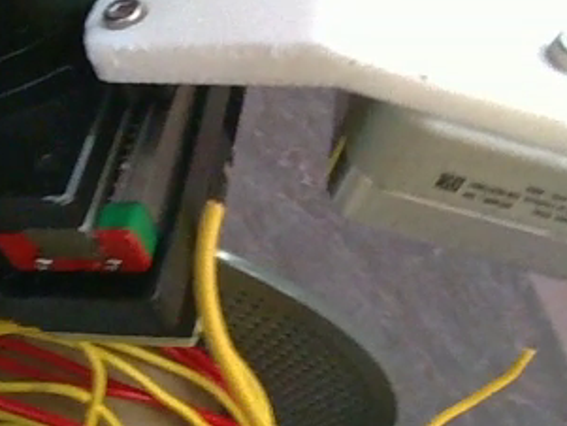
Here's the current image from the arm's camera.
what is distance of the sticker @ (511,196) to the camera
(Unit: cm)
Roughly 9.7 centimeters.
what is distance of the spot at (441,342) to the camera
(Unit: cm)
Roughly 62.1 centimeters.
what is distance of the spot at (466,55) to the camera
(Unit: cm)
Roughly 8.7 centimeters.
what is distance of the spot at (281,325) to the camera
(Unit: cm)
Roughly 19.1 centimeters.
